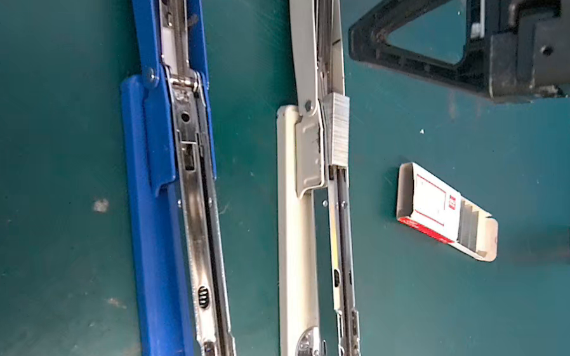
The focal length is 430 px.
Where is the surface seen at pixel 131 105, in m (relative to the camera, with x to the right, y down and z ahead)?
(-0.064, -0.027, 0.186)

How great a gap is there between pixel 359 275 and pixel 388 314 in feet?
0.127

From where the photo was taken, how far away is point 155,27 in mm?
178

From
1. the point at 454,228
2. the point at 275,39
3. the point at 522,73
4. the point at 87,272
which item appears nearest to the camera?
the point at 522,73

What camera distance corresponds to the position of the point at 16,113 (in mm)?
168

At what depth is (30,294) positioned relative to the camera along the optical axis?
0.527 feet

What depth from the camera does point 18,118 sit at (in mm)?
169

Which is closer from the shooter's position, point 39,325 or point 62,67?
point 39,325

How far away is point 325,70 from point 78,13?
0.388 ft

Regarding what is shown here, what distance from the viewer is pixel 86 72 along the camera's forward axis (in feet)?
0.612

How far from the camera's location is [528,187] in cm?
45.2

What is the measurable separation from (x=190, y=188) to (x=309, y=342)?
113mm

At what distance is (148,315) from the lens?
0.179m

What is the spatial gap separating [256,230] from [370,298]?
99 mm

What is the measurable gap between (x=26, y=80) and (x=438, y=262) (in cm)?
28.7

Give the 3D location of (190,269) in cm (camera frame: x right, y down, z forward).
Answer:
(-3.8, 3.5, 17.0)

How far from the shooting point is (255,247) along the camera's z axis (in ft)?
0.741

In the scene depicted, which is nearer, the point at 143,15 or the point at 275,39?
the point at 143,15

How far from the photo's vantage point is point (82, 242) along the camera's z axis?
0.175m

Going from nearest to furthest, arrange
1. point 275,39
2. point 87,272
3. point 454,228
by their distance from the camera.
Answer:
point 87,272 → point 275,39 → point 454,228

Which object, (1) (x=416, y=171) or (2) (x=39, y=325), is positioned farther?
(1) (x=416, y=171)

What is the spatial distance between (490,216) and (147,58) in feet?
1.090

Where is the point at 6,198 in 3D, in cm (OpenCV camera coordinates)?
(-10.2, 0.8, 16.2)
